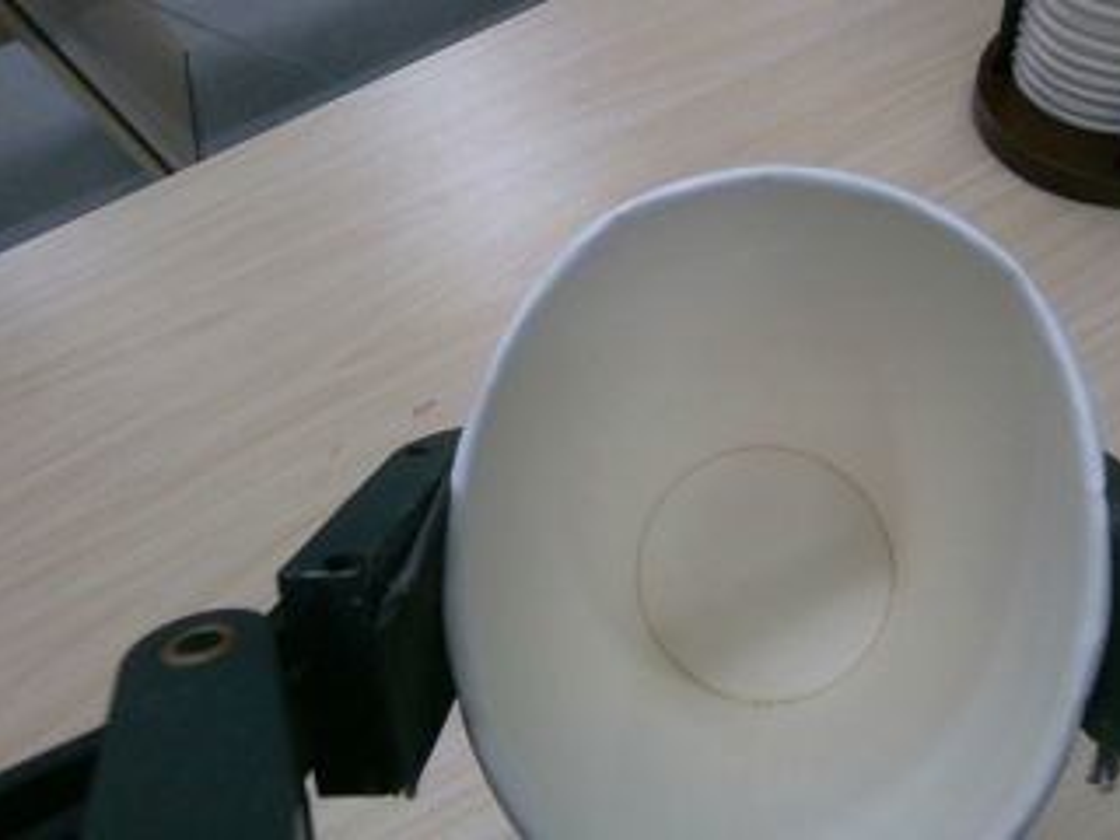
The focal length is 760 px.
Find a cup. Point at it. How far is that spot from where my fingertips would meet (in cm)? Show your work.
Where the fingertips would meet: at (743, 471), depth: about 11.4 cm
Cup: at (778, 526), depth: about 12.1 cm
Forward = object depth - fingertip depth = 12.1 - 11.4 = 0.7 cm
Right of the fingertips: about 0.6 cm
Down from the fingertips: about 0.9 cm
Total distance = sqrt(forward^2 + right^2 + down^2) = sqrt(0.7^2 + 0.6^2 + 0.9^2) = 1.3 cm
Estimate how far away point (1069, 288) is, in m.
0.231
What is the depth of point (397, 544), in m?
0.071
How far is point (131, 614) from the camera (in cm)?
22.9
